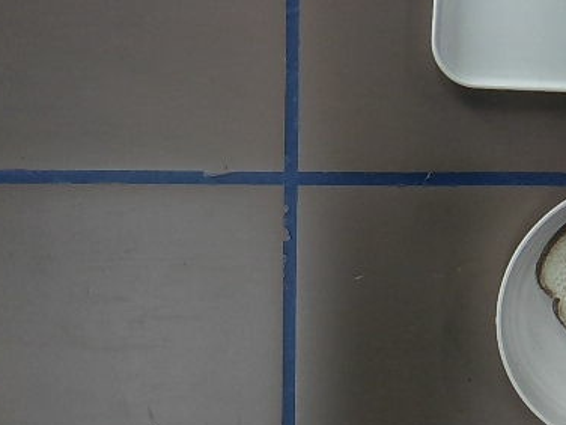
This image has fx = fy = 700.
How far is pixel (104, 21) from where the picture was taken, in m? 0.517 metres or so.
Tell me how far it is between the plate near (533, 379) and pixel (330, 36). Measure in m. The distance is about 0.291 metres.
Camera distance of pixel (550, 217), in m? 0.485 metres, roughly.
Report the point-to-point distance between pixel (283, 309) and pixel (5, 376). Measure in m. approx 0.220 metres
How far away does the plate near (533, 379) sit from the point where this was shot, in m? That's 0.506 metres.
